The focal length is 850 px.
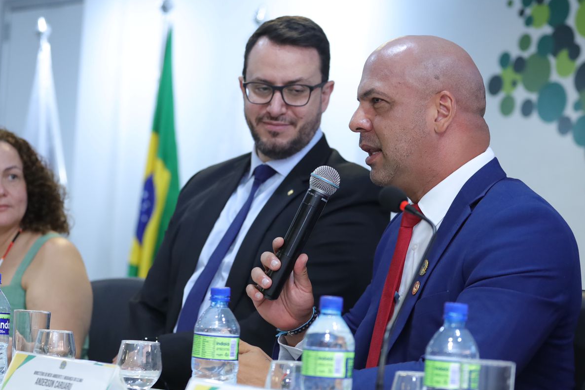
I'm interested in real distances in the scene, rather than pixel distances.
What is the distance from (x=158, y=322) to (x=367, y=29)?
2326mm

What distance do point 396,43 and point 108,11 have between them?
376 centimetres

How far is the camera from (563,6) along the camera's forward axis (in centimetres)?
392

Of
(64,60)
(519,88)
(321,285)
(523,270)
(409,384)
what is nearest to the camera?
(409,384)

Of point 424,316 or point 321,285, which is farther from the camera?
point 321,285

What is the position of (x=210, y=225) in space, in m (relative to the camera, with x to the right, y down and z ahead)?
(-0.26, 0.10, 2.71)

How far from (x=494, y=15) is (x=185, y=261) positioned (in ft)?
7.20

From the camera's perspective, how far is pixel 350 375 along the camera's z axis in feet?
4.48

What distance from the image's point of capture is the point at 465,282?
1781mm

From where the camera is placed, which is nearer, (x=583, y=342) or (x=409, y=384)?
(x=409, y=384)

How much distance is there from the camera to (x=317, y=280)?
238 cm

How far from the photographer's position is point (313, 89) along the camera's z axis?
2678mm

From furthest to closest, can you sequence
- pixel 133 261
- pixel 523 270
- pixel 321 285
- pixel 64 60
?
pixel 64 60, pixel 133 261, pixel 321 285, pixel 523 270

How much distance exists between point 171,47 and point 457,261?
3602 millimetres

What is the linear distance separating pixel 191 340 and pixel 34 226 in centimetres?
101

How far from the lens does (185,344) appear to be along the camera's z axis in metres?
2.25

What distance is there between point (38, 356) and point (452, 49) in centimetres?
120

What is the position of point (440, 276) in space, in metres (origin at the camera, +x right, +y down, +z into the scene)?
(0.31, 0.17, 1.82)

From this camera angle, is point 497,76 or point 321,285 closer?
point 321,285

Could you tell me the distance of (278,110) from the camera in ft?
8.64

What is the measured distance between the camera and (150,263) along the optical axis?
4.87m

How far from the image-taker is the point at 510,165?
3994 millimetres

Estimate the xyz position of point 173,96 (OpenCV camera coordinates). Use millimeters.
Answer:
(-701, -582, 5029)
